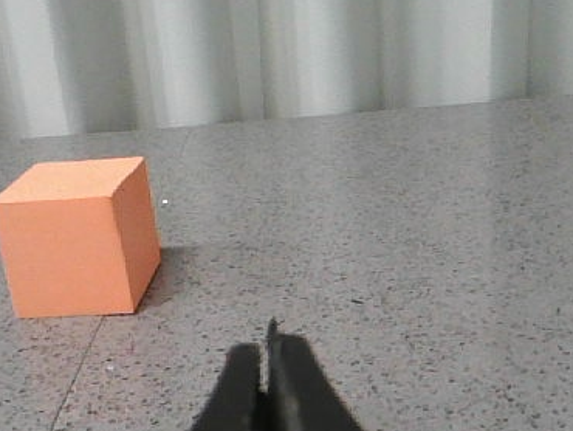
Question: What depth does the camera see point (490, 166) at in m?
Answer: Roughly 0.531 meters.

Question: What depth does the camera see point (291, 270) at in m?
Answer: Roughly 0.403 meters.

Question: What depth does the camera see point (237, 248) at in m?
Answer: Roughly 0.433 meters.

